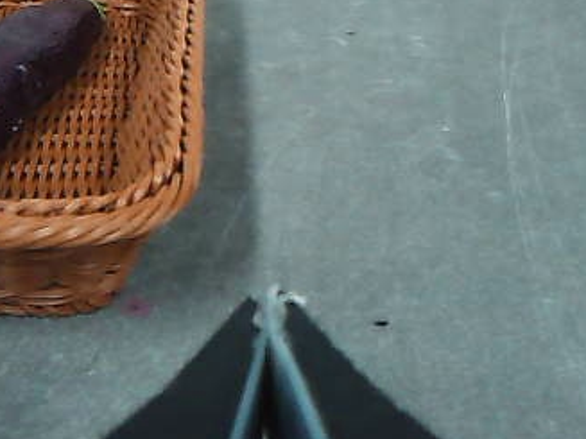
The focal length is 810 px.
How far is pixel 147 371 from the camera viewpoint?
0.271 m

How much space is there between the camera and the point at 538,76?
0.460m

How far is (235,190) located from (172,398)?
260mm

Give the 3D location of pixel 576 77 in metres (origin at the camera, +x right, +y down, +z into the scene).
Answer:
(0.162, -0.081, 0.462)

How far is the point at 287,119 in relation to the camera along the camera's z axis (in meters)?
0.402

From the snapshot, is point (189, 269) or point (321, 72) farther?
point (321, 72)

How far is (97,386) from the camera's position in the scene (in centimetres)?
26.5

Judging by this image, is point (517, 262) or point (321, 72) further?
point (321, 72)

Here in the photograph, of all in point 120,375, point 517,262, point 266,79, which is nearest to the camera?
point 120,375

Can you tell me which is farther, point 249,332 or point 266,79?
point 266,79

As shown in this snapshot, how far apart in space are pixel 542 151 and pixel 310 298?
161 millimetres

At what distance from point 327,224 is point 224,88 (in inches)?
4.64

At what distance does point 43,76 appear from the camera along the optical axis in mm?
349

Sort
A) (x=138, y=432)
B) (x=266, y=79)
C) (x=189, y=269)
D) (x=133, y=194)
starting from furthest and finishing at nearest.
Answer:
(x=266, y=79), (x=189, y=269), (x=133, y=194), (x=138, y=432)

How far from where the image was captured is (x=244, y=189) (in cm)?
35.3

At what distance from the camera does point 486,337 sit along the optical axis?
29.7cm

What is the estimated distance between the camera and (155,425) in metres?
0.088

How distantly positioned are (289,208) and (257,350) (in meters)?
0.238

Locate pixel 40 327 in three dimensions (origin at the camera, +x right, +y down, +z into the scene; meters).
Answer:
(-0.087, 0.037, 0.281)

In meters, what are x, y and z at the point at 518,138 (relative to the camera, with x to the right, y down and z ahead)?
(0.113, -0.041, 0.405)

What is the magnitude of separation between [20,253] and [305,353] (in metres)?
0.166

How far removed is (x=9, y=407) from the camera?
0.255m

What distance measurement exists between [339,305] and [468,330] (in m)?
0.047
